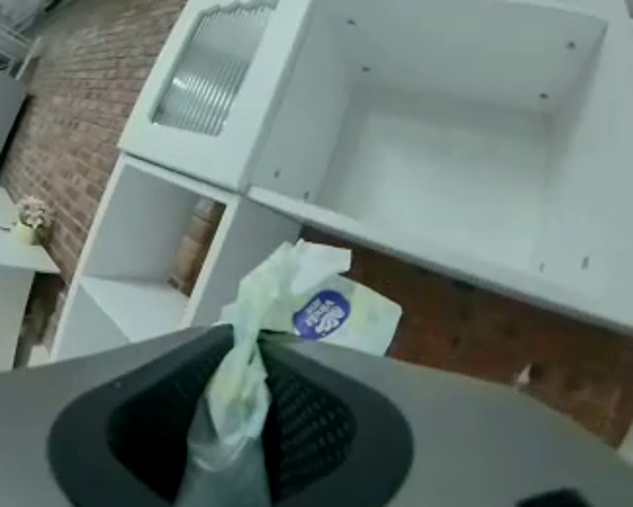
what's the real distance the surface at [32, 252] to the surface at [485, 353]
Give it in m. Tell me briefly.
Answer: Close to 1.498 m.
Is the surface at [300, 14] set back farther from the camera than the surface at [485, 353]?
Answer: no
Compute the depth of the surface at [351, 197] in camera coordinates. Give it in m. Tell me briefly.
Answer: About 0.555 m.
